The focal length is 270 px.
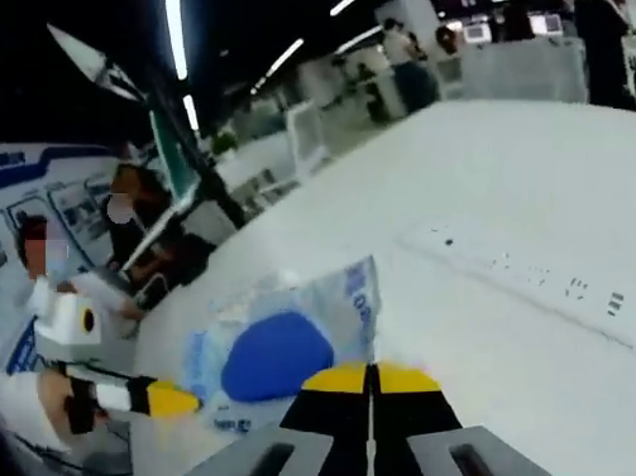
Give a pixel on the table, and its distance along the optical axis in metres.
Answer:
(553, 173), 0.258 metres

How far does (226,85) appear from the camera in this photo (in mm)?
4192

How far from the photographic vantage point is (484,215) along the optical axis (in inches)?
10.97

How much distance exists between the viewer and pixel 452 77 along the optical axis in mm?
1885

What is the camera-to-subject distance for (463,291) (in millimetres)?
221

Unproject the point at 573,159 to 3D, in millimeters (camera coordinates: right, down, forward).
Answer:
(373, -125, 250)

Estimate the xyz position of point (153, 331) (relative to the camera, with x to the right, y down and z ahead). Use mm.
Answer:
(-401, 213, 522)

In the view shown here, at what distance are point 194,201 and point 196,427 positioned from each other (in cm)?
55.6

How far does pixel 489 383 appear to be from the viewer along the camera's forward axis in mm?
144

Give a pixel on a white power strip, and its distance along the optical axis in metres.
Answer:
[527,282], 0.183 metres

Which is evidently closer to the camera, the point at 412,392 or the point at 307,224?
the point at 412,392

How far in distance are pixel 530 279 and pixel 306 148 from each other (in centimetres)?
141.0

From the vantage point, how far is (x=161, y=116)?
568 millimetres

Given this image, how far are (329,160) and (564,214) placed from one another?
5.412ft

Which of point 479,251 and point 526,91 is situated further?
point 526,91

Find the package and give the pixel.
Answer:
(338,307)

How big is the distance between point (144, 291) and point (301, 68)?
4.43 m

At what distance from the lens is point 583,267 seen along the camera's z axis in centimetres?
15.1

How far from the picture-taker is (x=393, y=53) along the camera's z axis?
276.1cm

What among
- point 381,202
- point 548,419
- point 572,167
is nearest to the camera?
point 548,419
